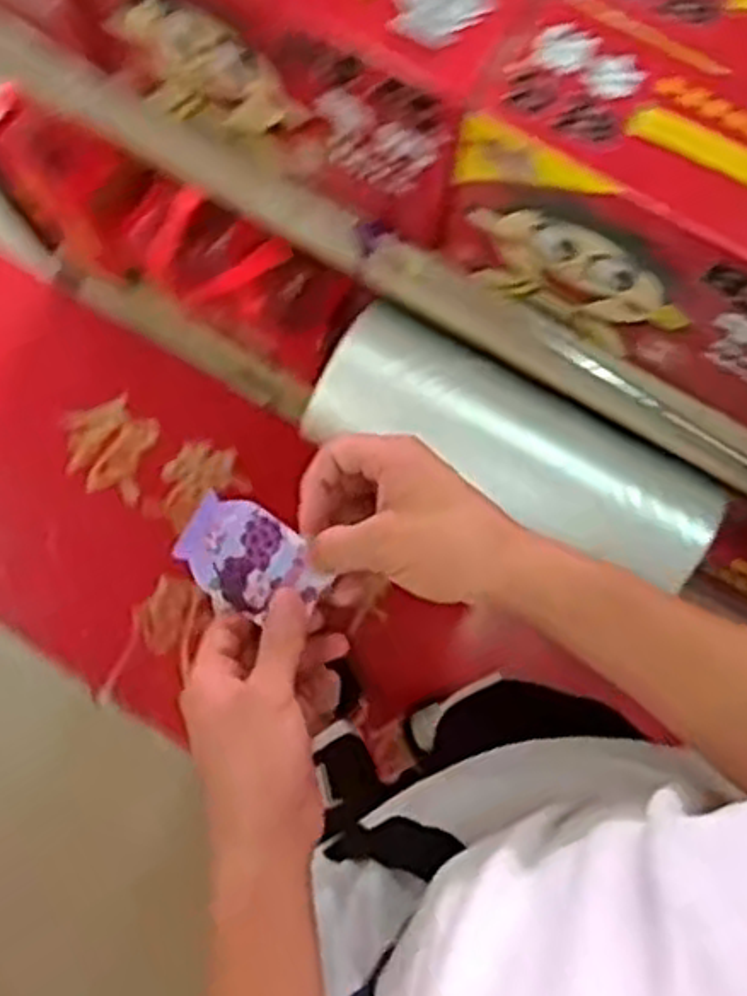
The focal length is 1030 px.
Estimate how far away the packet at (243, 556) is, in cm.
54.8
